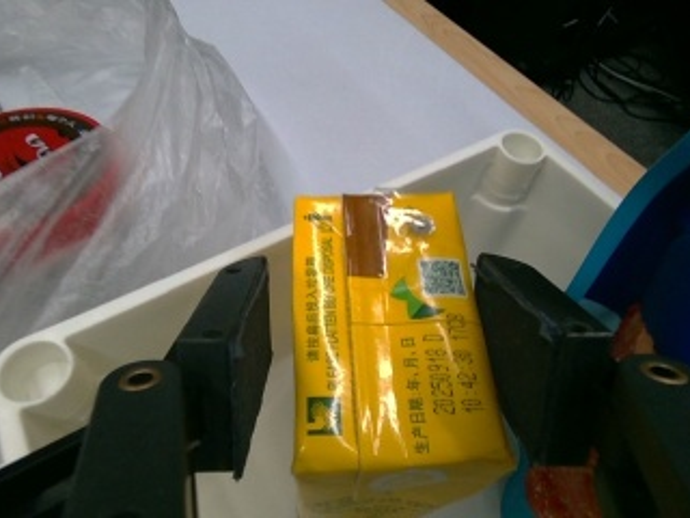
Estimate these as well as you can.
### What's the depth to the point at (108, 404)? In cm, please.
Depth: 6.0 cm.

### 5 cm: is the point at (537, 311) farther than that from the camera? Return a boolean.
True

### Need depth of the yellow drink carton @ (384, 346) from the camera. In cm, please.
Close to 9.1 cm.

### Distance of the yellow drink carton @ (384, 346) relative to the point at (544, 434)? In cm, please.
3.1 cm or so.

### Is it the point at (669, 117) or the point at (544, 434) that's closer to the camera?
the point at (544, 434)

